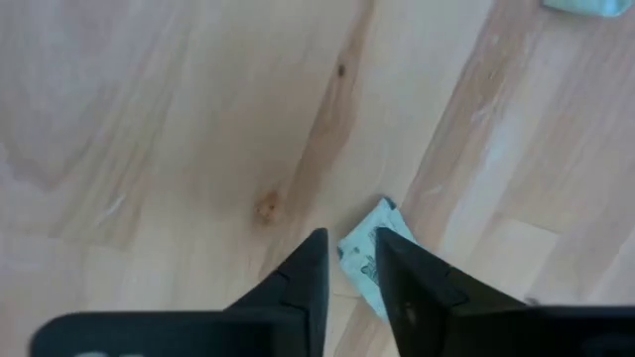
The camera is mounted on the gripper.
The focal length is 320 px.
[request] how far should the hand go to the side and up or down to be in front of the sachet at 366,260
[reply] Right by 0.8 cm, down by 1.7 cm
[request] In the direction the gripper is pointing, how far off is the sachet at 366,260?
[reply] 1.3 cm
